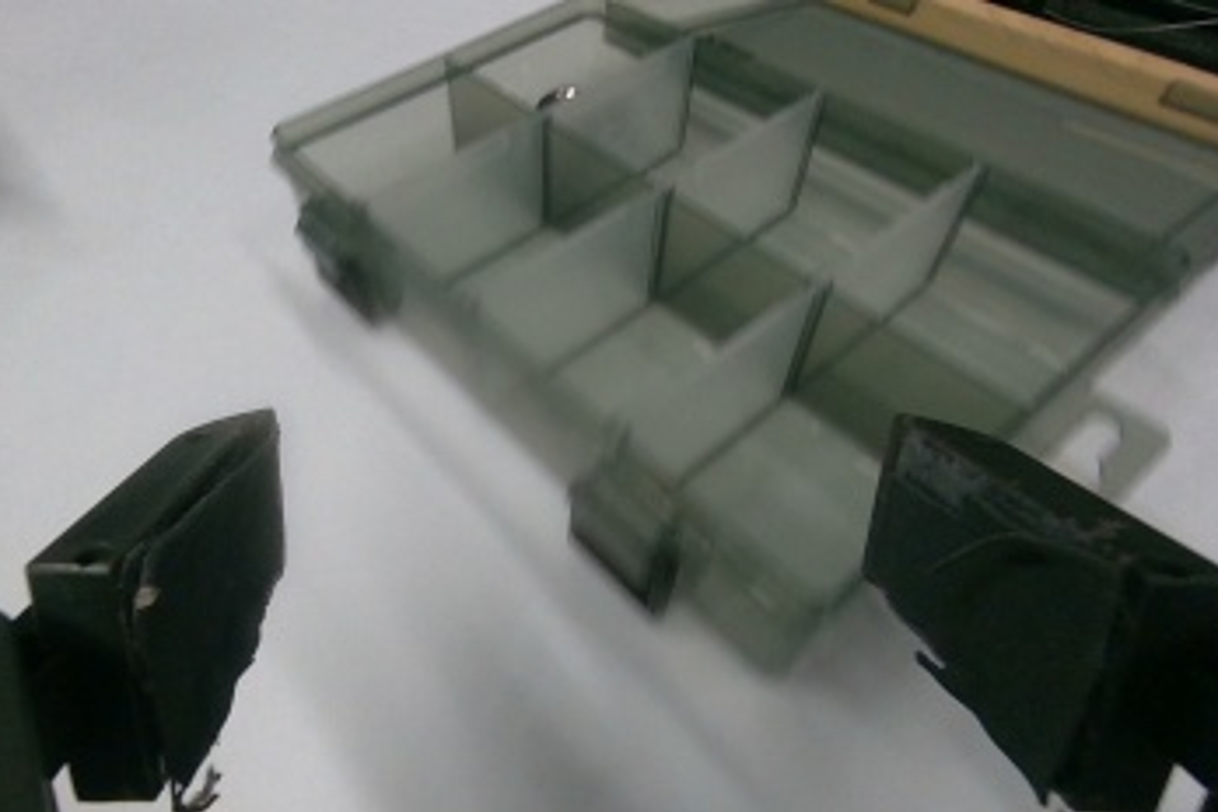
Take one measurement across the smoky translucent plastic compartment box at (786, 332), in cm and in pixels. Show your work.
Real size ~ 22.1 cm
Edges: (278, 146), (1143, 463)
Apparent size = sqrt((1143 - 278)**2 + (463 - 146)**2) = 921 px
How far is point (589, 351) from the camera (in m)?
0.215
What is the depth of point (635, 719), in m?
0.154
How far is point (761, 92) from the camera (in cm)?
23.4
